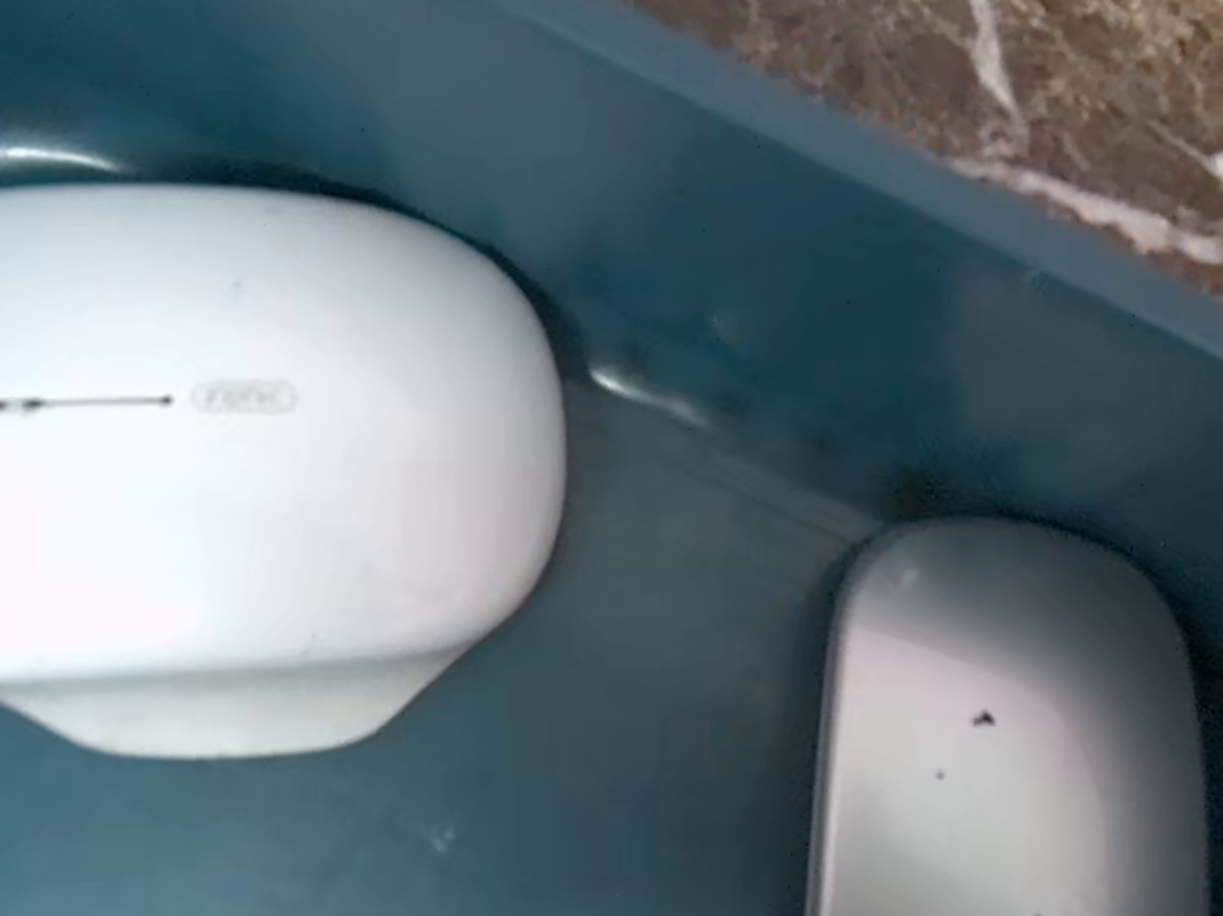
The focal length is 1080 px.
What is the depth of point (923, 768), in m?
0.144
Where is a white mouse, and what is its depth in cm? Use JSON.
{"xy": [113, 455], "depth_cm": 12.4}
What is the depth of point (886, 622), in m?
0.151
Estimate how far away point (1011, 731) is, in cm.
14.7
